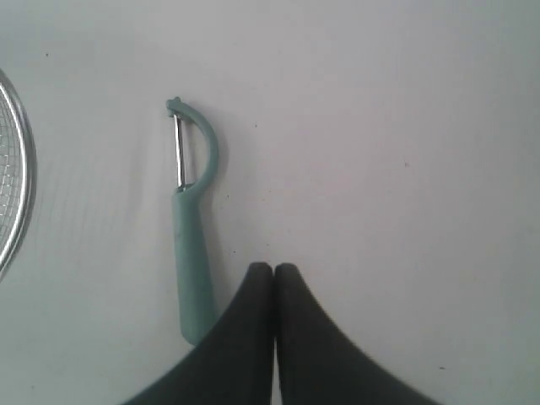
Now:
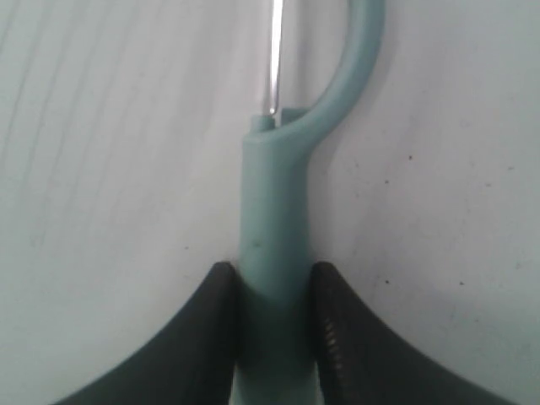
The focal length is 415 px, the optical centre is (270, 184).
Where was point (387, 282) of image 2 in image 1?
[234, 252]
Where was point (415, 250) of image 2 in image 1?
[239, 235]
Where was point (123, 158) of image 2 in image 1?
[107, 227]
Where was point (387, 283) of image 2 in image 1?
[234, 252]
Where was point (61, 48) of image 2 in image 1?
[76, 191]
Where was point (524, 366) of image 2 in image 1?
[307, 277]
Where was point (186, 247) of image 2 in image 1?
[140, 258]
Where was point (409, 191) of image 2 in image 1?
[228, 211]
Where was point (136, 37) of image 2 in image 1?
[104, 180]
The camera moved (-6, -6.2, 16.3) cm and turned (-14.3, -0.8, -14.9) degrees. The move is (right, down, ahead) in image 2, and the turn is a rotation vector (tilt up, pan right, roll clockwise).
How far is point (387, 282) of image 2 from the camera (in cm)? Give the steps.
In image 1: (234, 252)
Lens distortion: small
Corrected for the turn = (234, 252) rotated by (14.3, 0.8, 14.9) degrees = (237, 138)
Shift in x = 237 - 387 = -150 px
Pixels from centre = 237 - 270 = -33 px
Depth = (focal length * move right - pixels from centre * move ahead) / shift = (415 * (-6) - (-33) * 16.3) / (-150) = (-2490 - (-537.9)) / (-150) = -1952.1 / (-150) = 13.0 cm
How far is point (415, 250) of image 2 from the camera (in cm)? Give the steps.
In image 1: (239, 235)
Lens distortion: small
Corrected for the turn = (239, 235) rotated by (14.3, 0.8, 14.9) degrees = (246, 123)
Shift in x = 246 - 415 = -169 px
Pixels from centre = 246 - 270 = -24 px
Depth = (focal length * move right - pixels from centre * move ahead) / shift = (415 * (-6) - (-24) * 16.3) / (-169) = (-2490 - (-391.2)) / (-169) = -2098.8 / (-169) = 12.4 cm
